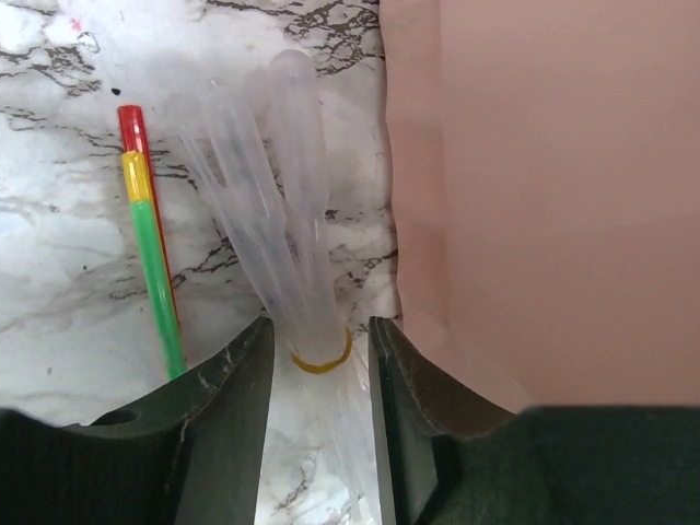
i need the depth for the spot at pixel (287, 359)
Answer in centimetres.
about 16.8 cm
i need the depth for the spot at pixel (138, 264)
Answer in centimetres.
about 13.5 cm
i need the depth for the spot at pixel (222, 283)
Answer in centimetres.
about 14.9 cm
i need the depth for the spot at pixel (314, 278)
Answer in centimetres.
about 16.2 cm
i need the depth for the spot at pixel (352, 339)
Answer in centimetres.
about 18.1 cm
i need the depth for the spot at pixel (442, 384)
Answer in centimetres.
about 9.1 cm
